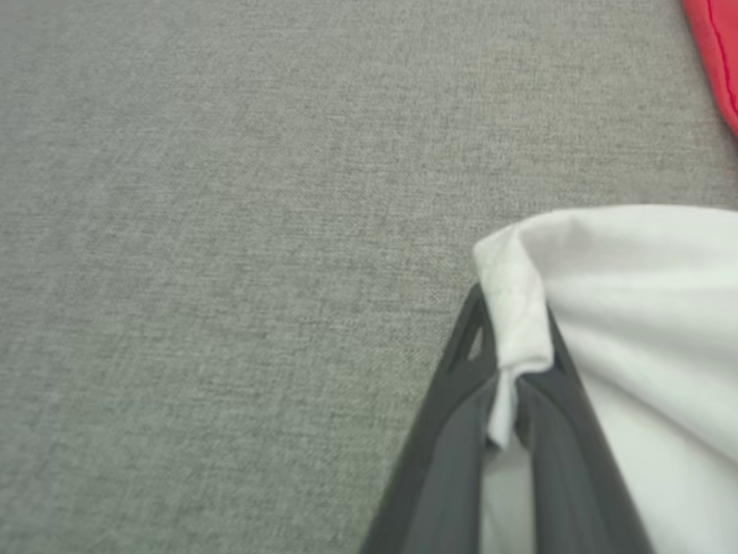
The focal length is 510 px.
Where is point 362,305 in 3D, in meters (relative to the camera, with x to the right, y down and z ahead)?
(-0.001, 0.007, 0.123)

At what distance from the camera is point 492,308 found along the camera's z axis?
83mm

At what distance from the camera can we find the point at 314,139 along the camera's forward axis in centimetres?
16.0

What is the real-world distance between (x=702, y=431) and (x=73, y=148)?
0.195 m

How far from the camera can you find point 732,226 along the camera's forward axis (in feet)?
0.301

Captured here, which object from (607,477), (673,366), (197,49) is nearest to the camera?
(607,477)

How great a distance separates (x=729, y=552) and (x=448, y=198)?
9.9 centimetres

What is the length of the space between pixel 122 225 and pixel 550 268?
0.119 metres

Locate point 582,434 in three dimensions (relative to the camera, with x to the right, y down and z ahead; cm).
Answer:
(2.8, 2.1, 6.4)

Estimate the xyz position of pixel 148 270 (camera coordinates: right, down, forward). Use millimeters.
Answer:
(-55, -2, 144)

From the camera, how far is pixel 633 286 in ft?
0.300

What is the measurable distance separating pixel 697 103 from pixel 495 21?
8.2cm

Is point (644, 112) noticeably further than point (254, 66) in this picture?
No

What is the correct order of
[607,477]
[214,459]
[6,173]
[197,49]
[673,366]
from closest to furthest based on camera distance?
1. [607,477]
2. [673,366]
3. [214,459]
4. [6,173]
5. [197,49]

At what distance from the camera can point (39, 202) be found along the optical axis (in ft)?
0.553

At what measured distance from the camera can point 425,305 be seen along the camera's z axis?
11.9 cm

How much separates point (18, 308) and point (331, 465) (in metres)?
0.094

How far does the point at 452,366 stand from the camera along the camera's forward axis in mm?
80

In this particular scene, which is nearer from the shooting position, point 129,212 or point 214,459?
point 214,459

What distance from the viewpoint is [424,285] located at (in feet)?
0.401

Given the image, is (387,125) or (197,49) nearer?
(387,125)

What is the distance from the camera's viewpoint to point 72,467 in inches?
4.66
